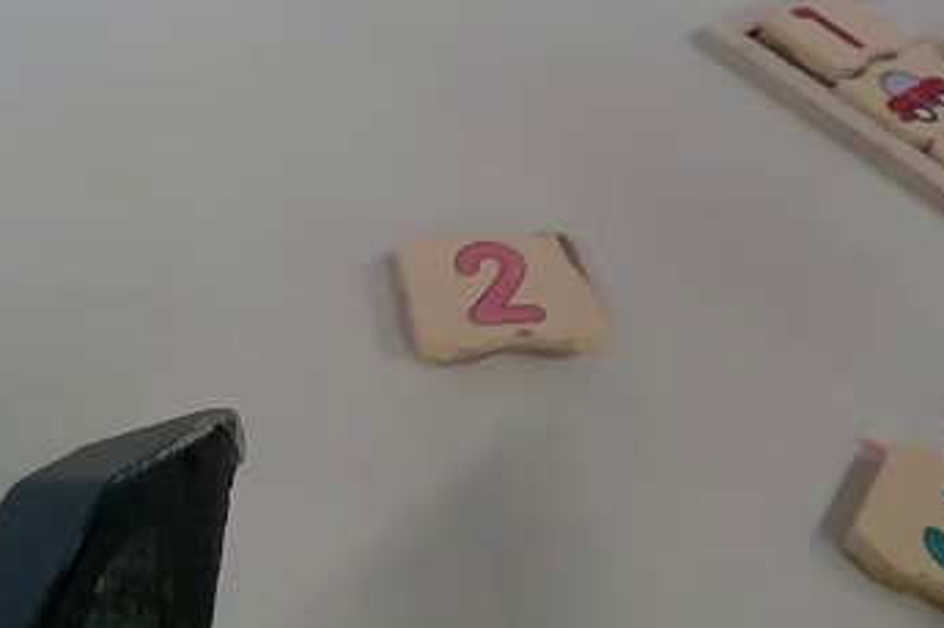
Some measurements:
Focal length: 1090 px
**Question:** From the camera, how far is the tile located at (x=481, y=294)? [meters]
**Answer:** 0.195 meters

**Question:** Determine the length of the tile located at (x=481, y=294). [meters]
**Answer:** 0.036 meters

